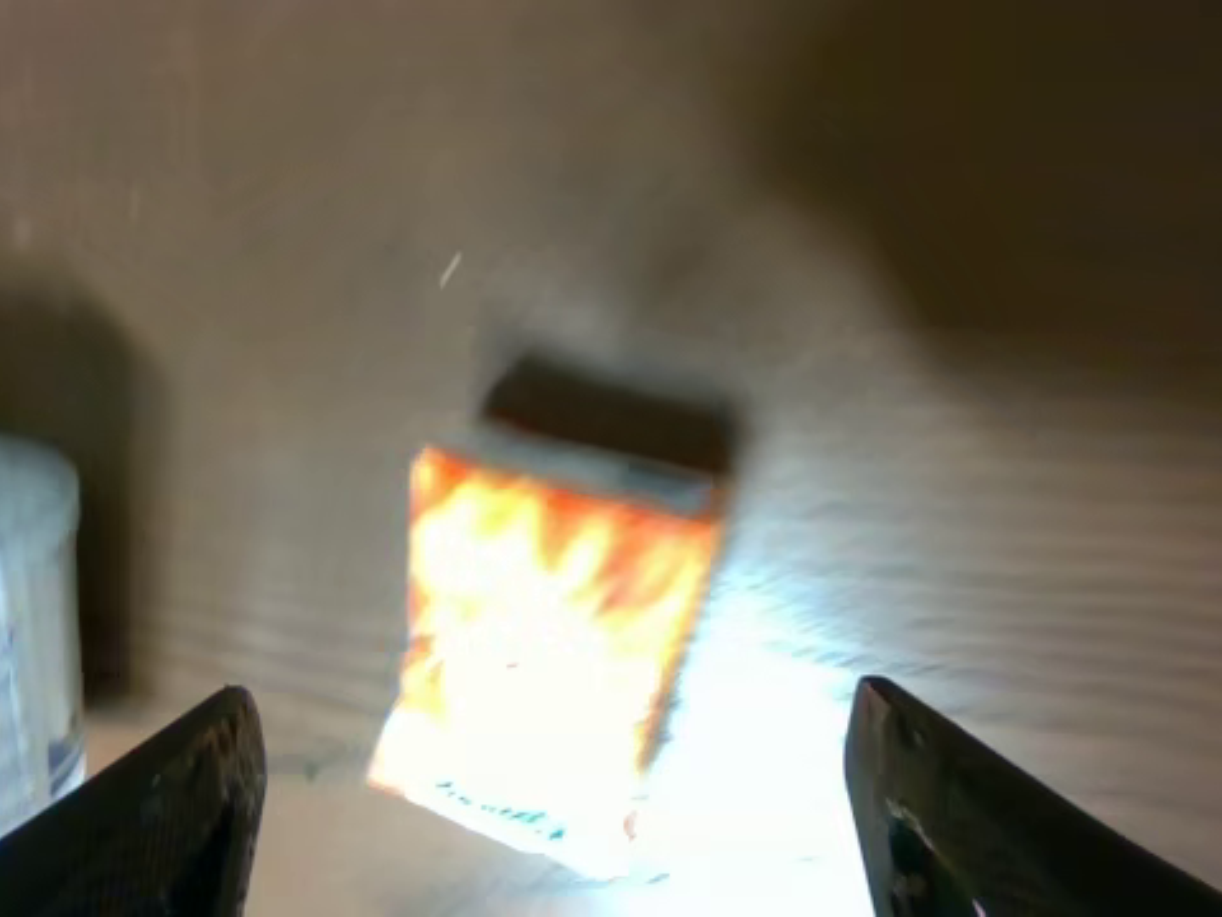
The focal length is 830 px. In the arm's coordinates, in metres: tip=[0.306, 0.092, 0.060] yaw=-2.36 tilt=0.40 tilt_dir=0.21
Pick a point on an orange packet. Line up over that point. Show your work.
Orange packet: at (561, 574)
Going straight down, the gripper lands at: (625, 619)
Gap right in the picture ≈ -0.011 m
Gap up in the picture ≈ 0.006 m
Picture right, in the arm's axes = (cos(yaw), sin(yaw)) = (cos(-2.36), sin(-2.36)) = (-0.710, -0.704)
Picture up, in the arm's axes = (-sin(yaw), cos(yaw)) = (0.704, -0.710)
Move = gap right * picture right + gap up * picture up = -0.011 * (-0.710, -0.704) + 0.006 * (0.704, -0.710) = (0.012, 0.003) m
Goal = tip + move = (0.306, 0.092) + (0.012, 0.003) = (0.318, 0.095) m
Distance to move = sqrt(0.012^2 + 0.003^2) = 0.012 m
Lined up before moving (within 0.02 m)? 0.012 < 0.02, so yes
